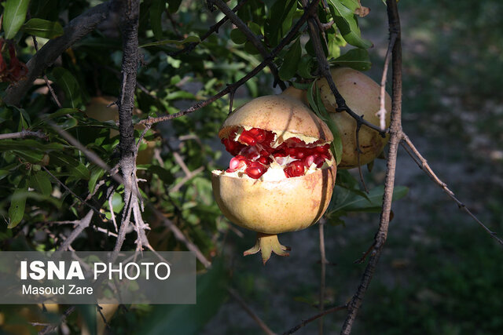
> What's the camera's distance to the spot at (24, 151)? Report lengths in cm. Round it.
51 centimetres
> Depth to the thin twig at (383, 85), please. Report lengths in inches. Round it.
18 inches
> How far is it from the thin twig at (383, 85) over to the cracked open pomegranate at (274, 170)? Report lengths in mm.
134 millimetres
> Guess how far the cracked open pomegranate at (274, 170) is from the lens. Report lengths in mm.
567 millimetres
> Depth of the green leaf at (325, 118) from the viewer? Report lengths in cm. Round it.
56 centimetres
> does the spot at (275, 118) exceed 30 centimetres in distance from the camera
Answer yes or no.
yes
